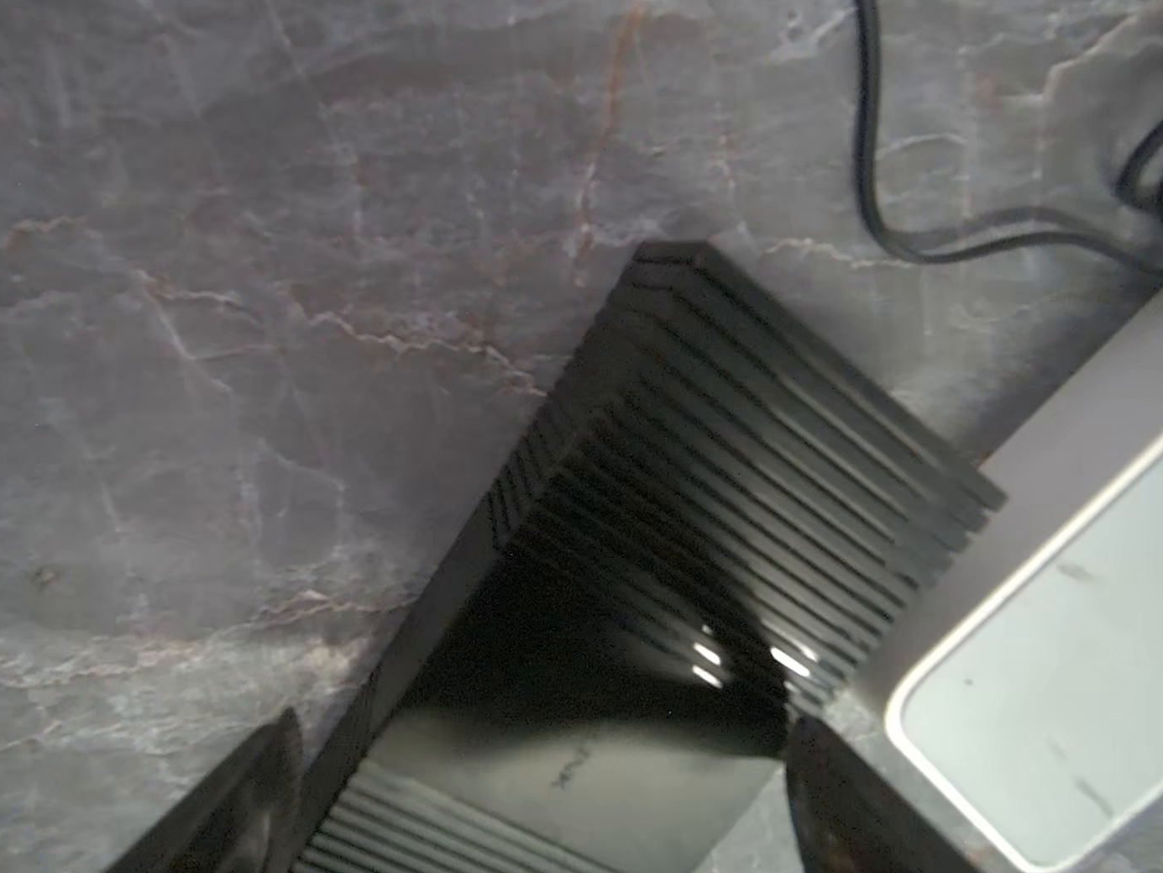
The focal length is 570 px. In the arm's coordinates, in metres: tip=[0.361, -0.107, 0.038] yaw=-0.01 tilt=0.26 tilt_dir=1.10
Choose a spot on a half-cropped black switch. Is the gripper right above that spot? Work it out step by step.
Half-cropped black switch: pixel (717, 463)
Spot straight below the gripper: (523, 756)
Gap right in the image ≈ 0.030 m
Gap up in the image ≈ 0.047 m
Image right, in the arm's axes = (cos(yaw), sin(yaw)) = (cos(-0.01), sin(-0.01)) = (1.000, -0.010)
Image up, in the arm's axes = (-sin(yaw), cos(yaw)) = (0.010, 1.000)
Move = gap right · image right + gap up · image up = 0.030 · (1.000, -0.010) + 0.047 · (0.010, 1.000) = (0.030, 0.047) m
Target = tip + move = (0.361, -0.107) + (0.030, 0.047) = (0.391, -0.060) m
Distance to move = √(0.030² + 0.047²) = 0.056 m
Lined up (within 0.02 m)? 0.056 ≥ 0.02, so no
